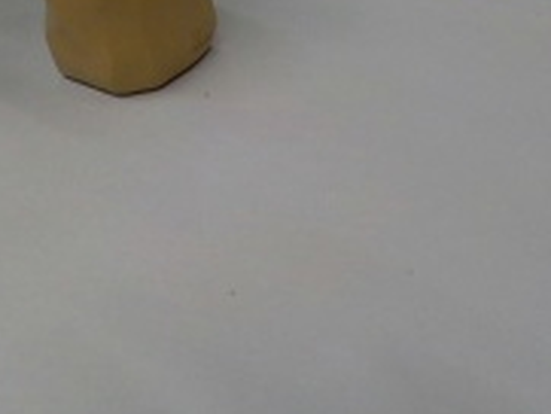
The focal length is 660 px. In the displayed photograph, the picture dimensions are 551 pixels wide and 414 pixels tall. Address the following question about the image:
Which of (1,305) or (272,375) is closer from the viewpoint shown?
(272,375)

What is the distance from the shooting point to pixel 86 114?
0.307 metres

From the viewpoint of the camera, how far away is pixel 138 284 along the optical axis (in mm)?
225

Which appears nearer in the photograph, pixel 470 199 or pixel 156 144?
pixel 470 199

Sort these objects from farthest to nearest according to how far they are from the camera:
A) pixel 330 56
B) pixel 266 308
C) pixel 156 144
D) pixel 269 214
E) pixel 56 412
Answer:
pixel 330 56 > pixel 156 144 > pixel 269 214 > pixel 266 308 > pixel 56 412

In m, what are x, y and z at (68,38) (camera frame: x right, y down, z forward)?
(-0.097, -0.079, 0.305)

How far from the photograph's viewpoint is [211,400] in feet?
0.624

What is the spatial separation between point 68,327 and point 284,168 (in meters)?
0.109

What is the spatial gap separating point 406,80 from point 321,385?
178 millimetres

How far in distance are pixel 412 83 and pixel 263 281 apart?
14.4cm

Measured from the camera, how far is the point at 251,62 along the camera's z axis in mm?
341

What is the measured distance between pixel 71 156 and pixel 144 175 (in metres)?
0.037

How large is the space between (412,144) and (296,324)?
0.355 ft

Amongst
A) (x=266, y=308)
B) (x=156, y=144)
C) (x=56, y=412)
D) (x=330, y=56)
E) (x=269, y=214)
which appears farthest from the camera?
(x=330, y=56)

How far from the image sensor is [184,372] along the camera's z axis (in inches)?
7.77

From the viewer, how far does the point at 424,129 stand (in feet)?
0.957

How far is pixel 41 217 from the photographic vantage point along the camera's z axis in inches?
9.95

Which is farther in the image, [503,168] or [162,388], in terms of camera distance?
[503,168]

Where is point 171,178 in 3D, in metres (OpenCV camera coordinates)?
(-0.043, -0.012, 0.270)

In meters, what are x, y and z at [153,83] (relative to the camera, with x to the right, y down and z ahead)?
(-0.059, -0.059, 0.316)

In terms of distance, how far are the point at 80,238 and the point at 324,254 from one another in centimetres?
9.1

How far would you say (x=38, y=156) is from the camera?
0.283 meters

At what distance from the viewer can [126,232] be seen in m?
0.245
